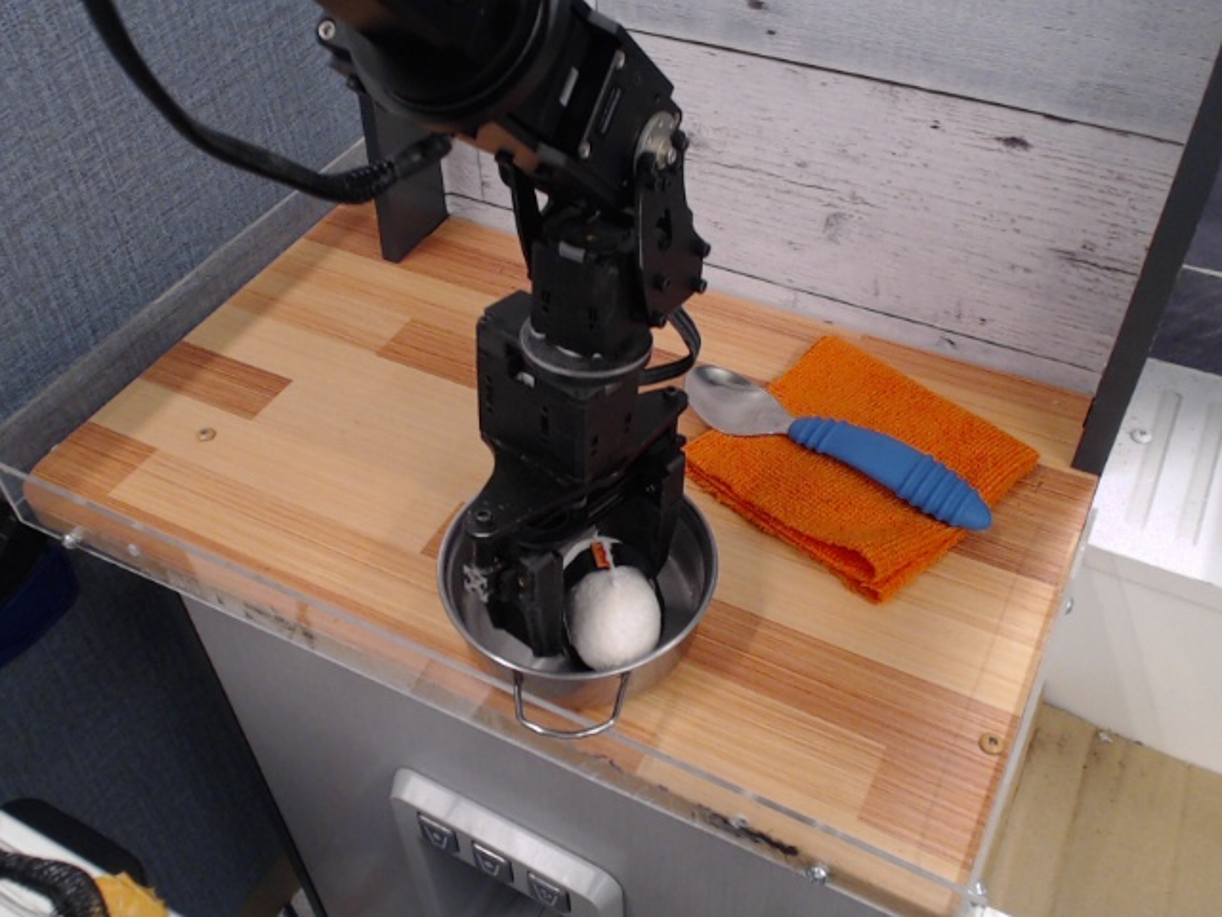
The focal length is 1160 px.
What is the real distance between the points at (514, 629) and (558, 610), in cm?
2.6
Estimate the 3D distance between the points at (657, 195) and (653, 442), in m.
0.113
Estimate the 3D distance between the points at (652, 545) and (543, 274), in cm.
12.4
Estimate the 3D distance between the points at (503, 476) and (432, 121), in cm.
14.6
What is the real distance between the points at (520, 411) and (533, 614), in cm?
6.5
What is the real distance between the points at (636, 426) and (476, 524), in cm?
6.3
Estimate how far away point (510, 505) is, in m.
0.356
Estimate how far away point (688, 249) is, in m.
0.340
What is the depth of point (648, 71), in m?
0.292
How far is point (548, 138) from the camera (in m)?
0.274
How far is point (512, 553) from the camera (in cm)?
36.0
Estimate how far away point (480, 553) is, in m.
0.356
